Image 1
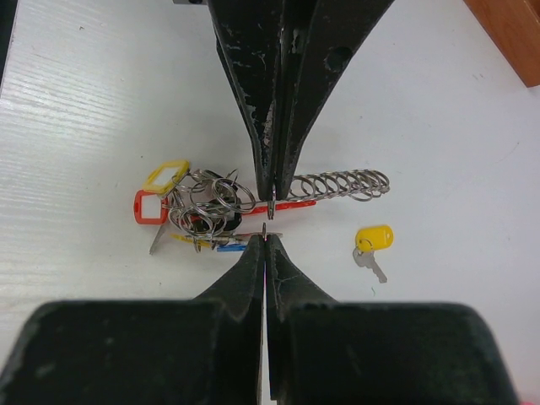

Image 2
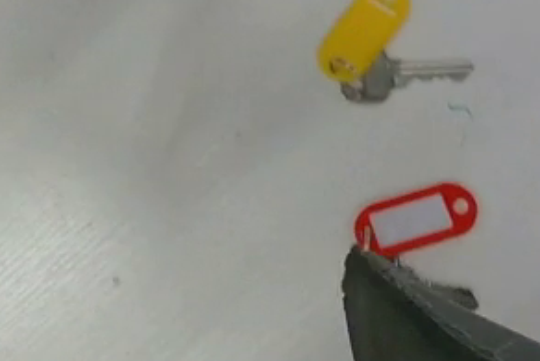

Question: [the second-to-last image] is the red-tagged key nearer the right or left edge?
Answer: left

